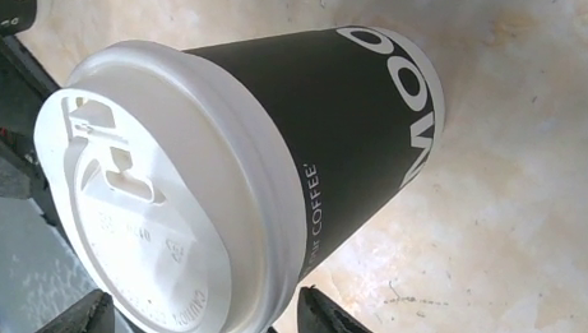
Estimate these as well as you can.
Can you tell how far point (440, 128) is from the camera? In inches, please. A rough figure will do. 8 inches
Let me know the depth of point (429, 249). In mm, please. 234 millimeters
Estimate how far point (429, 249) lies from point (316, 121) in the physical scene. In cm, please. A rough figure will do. 11 centimeters
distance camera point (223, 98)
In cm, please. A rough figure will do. 13 centimeters
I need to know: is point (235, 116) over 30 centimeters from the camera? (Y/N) N
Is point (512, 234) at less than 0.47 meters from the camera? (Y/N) Y
